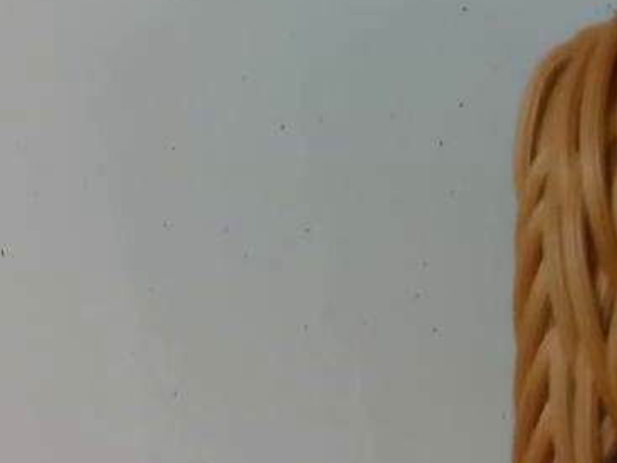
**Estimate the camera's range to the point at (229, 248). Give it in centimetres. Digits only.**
24

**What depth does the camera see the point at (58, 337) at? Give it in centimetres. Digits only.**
23

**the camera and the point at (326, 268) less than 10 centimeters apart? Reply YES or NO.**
NO

